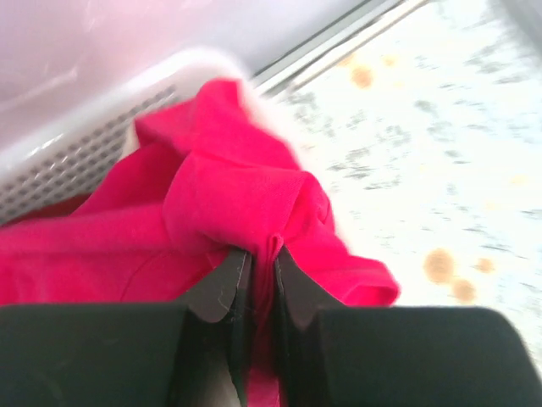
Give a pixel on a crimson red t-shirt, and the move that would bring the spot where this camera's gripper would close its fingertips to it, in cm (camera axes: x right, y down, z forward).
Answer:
(236,190), offset (-1.0, -2.5, -1.1)

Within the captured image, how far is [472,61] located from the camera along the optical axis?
37.8 cm

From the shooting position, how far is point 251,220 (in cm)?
12.7

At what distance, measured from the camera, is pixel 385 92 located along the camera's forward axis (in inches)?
14.34

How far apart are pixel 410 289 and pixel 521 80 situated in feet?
0.907

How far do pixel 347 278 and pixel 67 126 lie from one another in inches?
8.20

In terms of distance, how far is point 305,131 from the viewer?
352 millimetres

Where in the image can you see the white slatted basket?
(75, 144)

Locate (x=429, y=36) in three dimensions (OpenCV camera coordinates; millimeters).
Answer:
(189, -193, 374)

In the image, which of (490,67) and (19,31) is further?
(490,67)

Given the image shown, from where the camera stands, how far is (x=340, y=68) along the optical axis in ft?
1.187

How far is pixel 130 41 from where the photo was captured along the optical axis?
0.203 metres

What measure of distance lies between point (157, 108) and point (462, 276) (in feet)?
1.154

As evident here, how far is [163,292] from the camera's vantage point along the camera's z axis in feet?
0.535

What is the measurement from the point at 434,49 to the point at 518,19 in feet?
0.380

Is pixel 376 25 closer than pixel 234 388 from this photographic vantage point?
No

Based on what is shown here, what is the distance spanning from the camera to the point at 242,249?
126 millimetres

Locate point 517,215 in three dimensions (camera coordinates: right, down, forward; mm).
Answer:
(287, 10, 371)

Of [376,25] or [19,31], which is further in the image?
[376,25]
